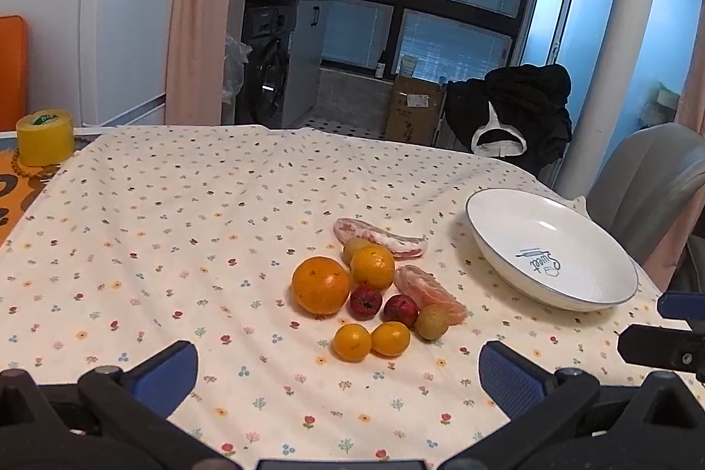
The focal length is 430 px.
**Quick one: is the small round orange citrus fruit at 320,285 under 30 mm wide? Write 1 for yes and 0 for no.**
0

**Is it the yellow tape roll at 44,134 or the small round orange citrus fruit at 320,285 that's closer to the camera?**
the small round orange citrus fruit

